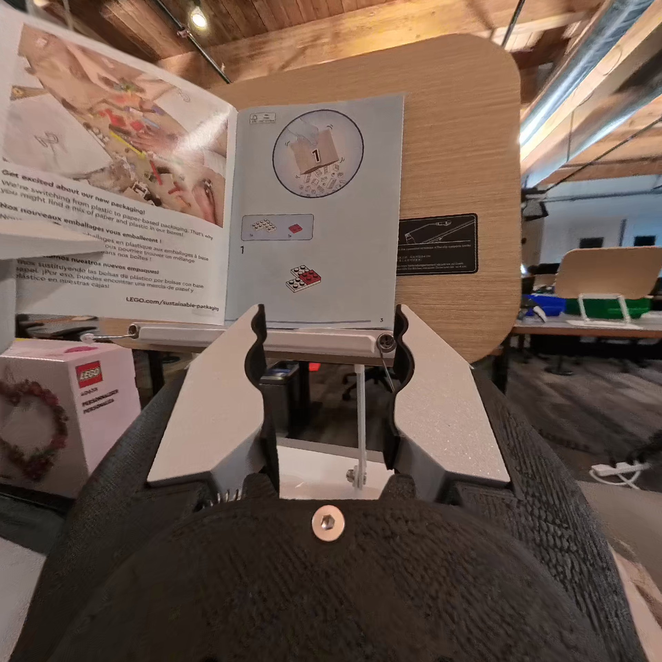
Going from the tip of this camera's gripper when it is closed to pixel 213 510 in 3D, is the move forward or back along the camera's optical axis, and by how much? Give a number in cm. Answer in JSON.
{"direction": "back", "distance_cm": 10.1}

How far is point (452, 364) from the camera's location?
0.09 m

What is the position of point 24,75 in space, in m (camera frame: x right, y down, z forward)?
(-0.157, -0.131, 0.142)

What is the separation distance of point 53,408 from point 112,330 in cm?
8.8

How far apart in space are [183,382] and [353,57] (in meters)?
0.27

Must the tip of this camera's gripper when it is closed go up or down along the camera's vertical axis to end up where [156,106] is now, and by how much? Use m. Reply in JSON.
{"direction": "up", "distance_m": 0.132}

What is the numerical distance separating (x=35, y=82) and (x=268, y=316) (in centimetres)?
17.1

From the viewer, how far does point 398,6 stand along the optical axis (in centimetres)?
246.6

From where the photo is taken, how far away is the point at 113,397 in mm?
273

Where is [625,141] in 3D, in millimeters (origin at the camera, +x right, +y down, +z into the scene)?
(4356, -2804, 4111)

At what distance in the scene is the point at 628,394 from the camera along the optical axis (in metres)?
2.42

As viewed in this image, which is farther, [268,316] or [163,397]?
[268,316]

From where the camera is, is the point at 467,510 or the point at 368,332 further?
the point at 368,332

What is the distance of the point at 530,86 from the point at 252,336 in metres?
4.98

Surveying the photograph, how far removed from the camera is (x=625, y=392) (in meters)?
2.44

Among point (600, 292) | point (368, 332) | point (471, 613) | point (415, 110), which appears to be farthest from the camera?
point (600, 292)

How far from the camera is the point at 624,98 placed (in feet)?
8.92

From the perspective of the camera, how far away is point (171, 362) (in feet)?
11.58

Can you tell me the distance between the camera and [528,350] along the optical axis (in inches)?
149.32

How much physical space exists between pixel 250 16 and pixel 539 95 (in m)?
2.87

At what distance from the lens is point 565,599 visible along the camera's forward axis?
43 millimetres

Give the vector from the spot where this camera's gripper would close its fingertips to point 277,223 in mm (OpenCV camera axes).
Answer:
(-40, -66, 53)

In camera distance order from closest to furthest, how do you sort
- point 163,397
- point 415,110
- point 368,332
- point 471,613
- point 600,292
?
1. point 471,613
2. point 163,397
3. point 368,332
4. point 415,110
5. point 600,292

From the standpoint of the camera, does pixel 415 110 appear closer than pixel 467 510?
No

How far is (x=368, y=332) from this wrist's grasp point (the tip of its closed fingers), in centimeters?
3.0

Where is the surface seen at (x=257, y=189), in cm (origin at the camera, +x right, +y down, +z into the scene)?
(-5.7, -10.8, 21.3)

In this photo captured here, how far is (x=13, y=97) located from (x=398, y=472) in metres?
0.24
